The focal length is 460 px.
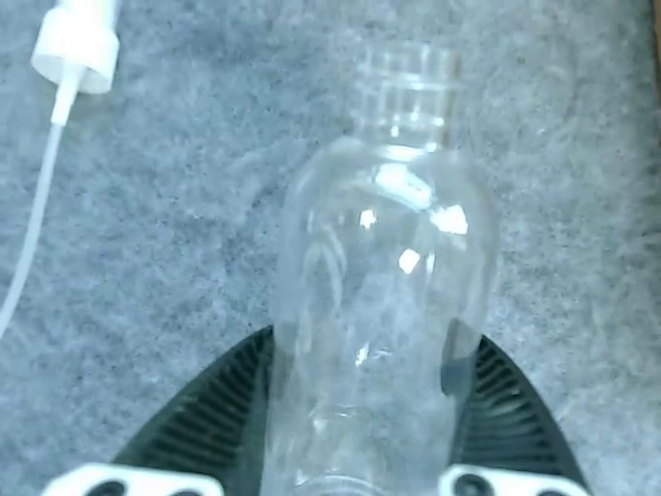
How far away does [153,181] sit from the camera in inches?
6.27

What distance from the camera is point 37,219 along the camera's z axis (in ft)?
0.508

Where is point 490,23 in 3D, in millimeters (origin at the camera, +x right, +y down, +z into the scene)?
(55, -84, 175)

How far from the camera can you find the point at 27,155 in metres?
0.158

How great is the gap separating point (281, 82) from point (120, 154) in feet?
0.200

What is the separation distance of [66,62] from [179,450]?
5.02 inches

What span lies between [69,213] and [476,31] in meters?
0.158

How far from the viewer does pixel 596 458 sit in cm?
15.2

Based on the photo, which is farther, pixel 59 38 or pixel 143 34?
pixel 143 34

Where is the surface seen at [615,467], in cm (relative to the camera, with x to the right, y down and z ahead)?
(8.9, 7.1, 15.2)

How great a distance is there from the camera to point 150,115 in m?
0.163

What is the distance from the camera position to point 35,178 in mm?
157

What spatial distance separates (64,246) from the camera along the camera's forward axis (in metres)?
0.154

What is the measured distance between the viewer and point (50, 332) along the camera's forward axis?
15.0cm

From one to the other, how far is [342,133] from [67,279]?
10.3cm

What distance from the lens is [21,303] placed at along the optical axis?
15.0 centimetres

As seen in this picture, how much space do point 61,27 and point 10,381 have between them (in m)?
0.113

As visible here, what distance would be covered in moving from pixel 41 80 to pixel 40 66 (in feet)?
0.047

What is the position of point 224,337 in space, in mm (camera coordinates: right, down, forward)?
(-38, 29, 152)
